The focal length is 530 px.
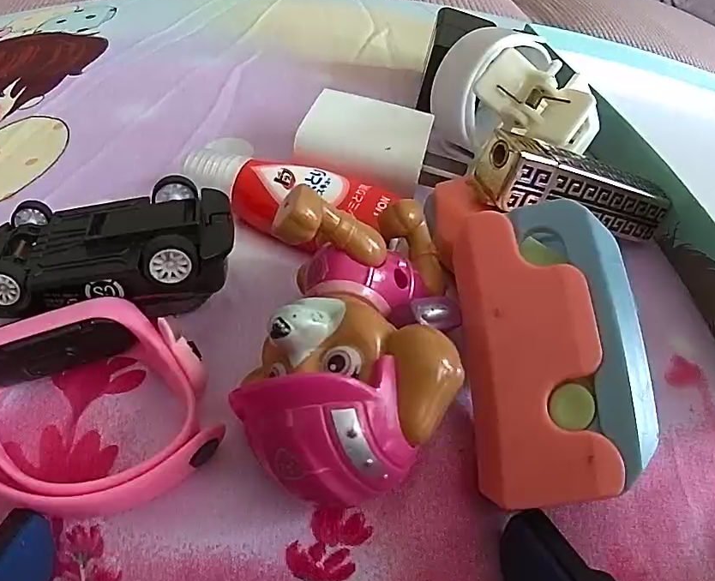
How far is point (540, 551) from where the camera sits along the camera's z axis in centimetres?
8.7

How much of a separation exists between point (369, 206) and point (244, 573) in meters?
0.103

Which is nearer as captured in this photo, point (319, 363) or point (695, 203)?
point (319, 363)

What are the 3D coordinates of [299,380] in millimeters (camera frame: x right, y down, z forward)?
(-10, 15, 87)

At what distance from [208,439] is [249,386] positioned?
0.072ft

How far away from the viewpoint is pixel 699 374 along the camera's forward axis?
0.144 meters

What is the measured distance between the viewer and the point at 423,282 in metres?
0.128

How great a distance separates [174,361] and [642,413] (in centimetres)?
10.3

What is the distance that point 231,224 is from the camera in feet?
0.413

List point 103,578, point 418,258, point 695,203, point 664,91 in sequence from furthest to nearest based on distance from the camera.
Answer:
point 664,91
point 695,203
point 418,258
point 103,578

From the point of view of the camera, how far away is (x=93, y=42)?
10.33 inches

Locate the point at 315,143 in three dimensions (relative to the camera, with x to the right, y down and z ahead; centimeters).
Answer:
(-1.3, -4.8, 16.7)

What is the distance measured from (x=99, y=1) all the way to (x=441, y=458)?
408 mm

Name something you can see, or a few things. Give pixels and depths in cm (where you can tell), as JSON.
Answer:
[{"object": "white box", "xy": [372, 135], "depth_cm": 16.9}, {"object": "black toy car", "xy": [105, 254], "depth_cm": 11.6}, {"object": "white clip", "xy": [519, 91], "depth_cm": 15.6}, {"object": "orange-and-blue block", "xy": [544, 358], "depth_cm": 10.7}, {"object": "red tube", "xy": [303, 186]}, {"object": "pink wristband", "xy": [80, 409], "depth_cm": 11.0}]

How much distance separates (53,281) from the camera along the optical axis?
0.109 m

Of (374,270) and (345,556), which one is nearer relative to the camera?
(345,556)

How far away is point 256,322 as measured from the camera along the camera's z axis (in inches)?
5.33

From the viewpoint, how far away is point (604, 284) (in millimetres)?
110
